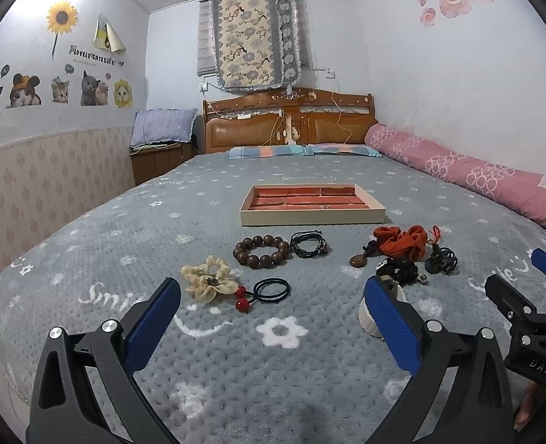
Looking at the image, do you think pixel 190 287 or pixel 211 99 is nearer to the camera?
pixel 190 287

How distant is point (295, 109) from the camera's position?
203.8cm

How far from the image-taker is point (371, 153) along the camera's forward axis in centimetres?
166.0

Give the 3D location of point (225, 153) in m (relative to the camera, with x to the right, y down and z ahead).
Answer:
(-0.426, -0.611, 1.907)

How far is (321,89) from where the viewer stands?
198.9 cm

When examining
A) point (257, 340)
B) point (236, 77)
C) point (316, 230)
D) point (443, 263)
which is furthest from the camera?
point (236, 77)

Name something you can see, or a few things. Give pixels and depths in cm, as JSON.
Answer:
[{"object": "watch", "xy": [366, 321], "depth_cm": 20.7}, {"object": "grey blanket", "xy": [271, 384], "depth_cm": 15.6}, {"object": "tray", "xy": [311, 216], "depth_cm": 47.6}, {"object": "brown pendant", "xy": [358, 261], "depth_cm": 33.2}, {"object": "black scrunchie", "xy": [401, 270], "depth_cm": 27.3}, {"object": "cream scrunchie", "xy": [208, 280], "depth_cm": 27.3}]

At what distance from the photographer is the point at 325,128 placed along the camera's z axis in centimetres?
199.6

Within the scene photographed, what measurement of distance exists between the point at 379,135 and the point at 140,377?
210.1 centimetres

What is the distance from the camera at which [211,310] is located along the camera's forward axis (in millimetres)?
245

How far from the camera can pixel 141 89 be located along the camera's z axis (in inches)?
72.38

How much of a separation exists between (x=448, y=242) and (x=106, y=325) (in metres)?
0.523

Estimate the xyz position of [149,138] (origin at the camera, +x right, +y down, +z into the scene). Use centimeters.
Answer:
(-117.0, -78.7, 179.2)

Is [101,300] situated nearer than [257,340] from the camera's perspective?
No

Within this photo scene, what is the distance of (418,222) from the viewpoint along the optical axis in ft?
1.514

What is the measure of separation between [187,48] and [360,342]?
278.0cm

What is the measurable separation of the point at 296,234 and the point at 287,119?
6.124 feet

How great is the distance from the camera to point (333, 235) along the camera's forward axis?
437 mm
